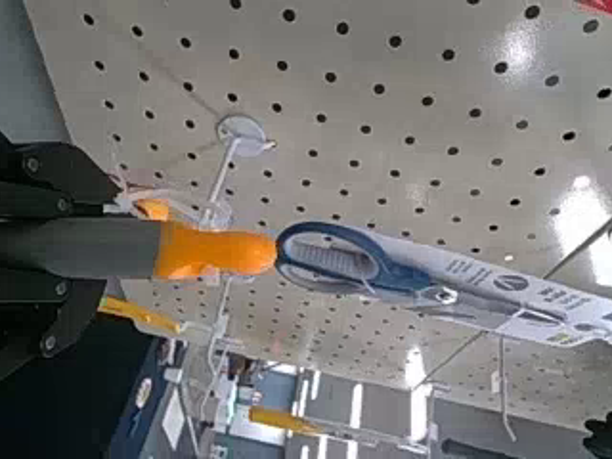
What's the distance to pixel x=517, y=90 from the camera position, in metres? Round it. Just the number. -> 0.23
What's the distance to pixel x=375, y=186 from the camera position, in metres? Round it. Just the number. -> 0.30
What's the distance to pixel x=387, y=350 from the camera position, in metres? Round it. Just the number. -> 0.50
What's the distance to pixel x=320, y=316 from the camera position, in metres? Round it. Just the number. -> 0.46
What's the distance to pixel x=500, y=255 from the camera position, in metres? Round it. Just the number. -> 0.33
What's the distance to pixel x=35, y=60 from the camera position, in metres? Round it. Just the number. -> 0.30
